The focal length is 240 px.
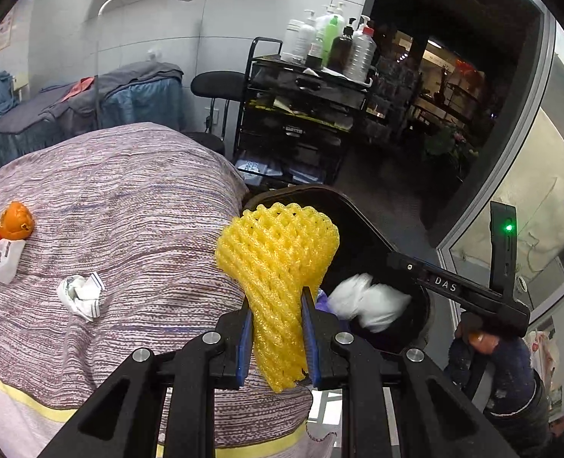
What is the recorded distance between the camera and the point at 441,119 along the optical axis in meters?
2.925

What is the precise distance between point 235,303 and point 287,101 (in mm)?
586

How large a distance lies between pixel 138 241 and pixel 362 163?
7.546 ft

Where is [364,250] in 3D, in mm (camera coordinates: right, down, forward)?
(144, 37, 390)

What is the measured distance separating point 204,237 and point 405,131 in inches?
125.97

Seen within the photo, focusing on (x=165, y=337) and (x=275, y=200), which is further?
(x=275, y=200)

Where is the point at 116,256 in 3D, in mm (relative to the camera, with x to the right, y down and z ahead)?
(-164, 26, 190)

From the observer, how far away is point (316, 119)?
2.003 ft

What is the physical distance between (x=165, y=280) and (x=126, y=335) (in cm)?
5.5

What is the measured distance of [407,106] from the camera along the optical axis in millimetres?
2163

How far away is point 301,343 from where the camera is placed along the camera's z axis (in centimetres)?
9.5

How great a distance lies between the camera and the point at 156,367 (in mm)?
61

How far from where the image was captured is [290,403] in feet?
0.460

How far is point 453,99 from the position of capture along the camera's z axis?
2.729 meters

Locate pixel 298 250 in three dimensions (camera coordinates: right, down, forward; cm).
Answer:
(0.7, 1.0, 10.8)

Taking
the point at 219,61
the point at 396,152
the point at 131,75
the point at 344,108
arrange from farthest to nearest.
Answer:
the point at 396,152 > the point at 219,61 > the point at 131,75 > the point at 344,108

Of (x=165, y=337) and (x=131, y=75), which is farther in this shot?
(x=131, y=75)

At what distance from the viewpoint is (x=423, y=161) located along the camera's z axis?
163.7 cm

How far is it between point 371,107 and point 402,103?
1.248 ft

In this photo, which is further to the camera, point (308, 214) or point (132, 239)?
point (132, 239)

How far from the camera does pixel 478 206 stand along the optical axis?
1.049 metres

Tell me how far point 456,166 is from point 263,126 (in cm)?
175.3

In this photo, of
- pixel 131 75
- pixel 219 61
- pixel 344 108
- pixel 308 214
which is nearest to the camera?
pixel 308 214
